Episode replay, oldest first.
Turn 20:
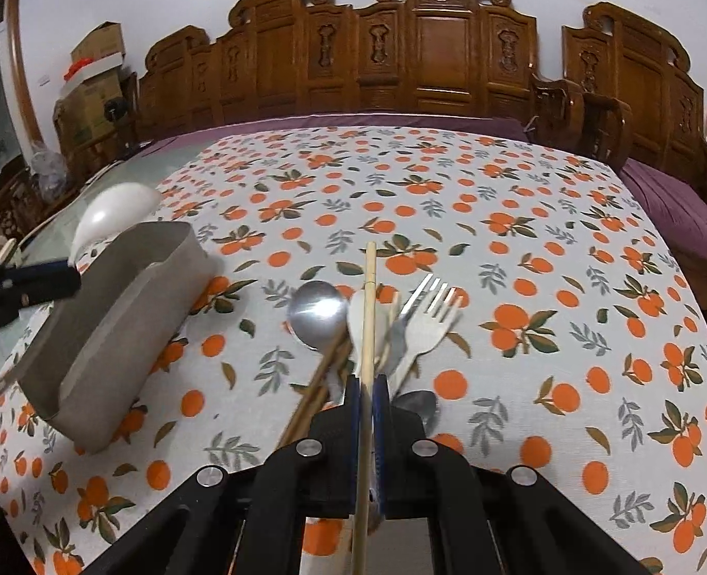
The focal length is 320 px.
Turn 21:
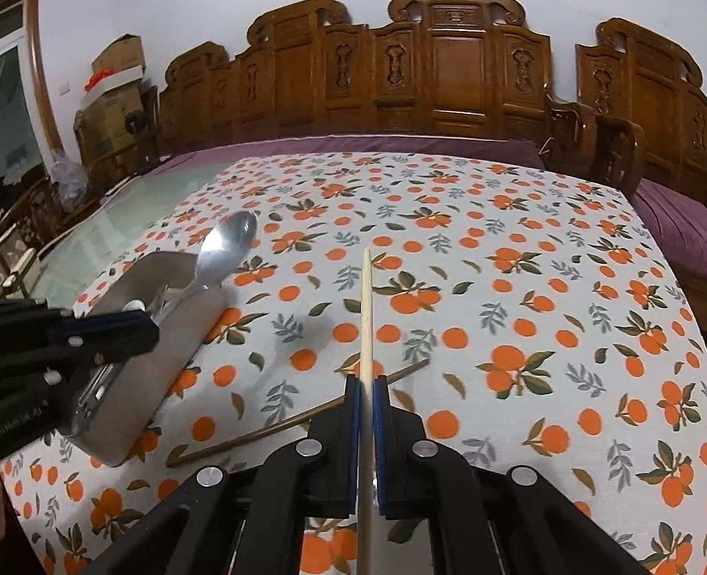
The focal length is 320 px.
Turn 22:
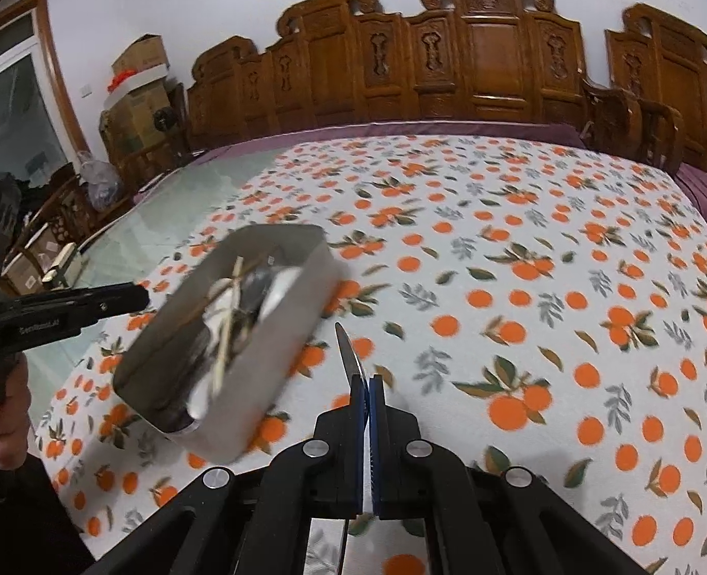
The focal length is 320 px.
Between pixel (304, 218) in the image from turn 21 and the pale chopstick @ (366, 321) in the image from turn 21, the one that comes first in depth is the pale chopstick @ (366, 321) in the image from turn 21.
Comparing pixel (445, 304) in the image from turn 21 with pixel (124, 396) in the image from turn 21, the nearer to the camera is pixel (124, 396) in the image from turn 21.
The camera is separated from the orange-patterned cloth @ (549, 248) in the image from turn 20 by 0.263m.
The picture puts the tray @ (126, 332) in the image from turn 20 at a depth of 0.183m.
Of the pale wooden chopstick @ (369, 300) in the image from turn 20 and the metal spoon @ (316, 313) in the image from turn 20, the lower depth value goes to the pale wooden chopstick.
